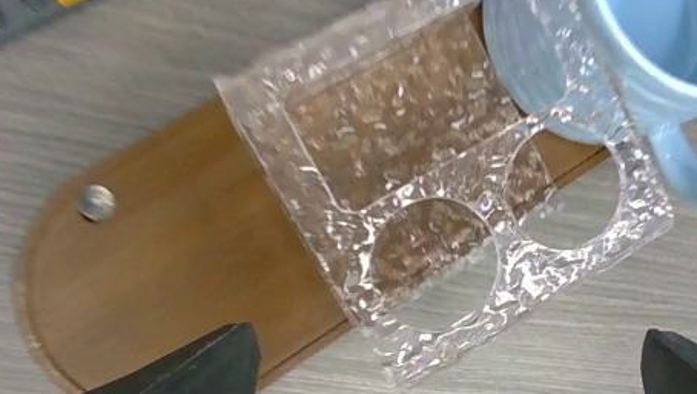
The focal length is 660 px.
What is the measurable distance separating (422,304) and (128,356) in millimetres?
123

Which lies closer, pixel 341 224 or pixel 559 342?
pixel 341 224

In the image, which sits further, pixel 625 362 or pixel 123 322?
pixel 625 362

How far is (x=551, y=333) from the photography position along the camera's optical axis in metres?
0.295

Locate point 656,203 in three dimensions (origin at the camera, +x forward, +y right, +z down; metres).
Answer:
(0.189, 0.093, 0.001)

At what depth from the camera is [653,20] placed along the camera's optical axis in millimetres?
269

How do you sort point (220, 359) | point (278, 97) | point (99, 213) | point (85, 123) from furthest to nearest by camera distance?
point (85, 123)
point (99, 213)
point (278, 97)
point (220, 359)

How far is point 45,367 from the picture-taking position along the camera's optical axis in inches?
9.77

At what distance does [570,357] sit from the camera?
0.969 feet

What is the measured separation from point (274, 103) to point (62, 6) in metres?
0.135

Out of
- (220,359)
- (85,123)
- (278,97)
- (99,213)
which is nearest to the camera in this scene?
(220,359)

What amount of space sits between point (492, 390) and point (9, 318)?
0.198 m

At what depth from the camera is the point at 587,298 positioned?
0.297 metres

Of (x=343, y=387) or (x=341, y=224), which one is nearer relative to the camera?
(x=341, y=224)

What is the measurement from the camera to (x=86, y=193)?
9.88 inches

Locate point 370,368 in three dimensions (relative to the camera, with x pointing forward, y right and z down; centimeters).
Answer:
(28.6, 1.0, 7.5)

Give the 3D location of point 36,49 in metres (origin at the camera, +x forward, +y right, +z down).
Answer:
(0.279, -0.116, -0.055)

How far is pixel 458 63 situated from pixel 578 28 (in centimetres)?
8.0

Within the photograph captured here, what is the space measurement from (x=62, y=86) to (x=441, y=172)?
0.168m

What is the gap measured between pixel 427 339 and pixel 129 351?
12.3cm

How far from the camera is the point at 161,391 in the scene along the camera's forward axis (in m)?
0.106

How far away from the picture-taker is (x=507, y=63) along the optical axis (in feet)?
0.836

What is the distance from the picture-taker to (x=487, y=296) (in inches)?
7.31
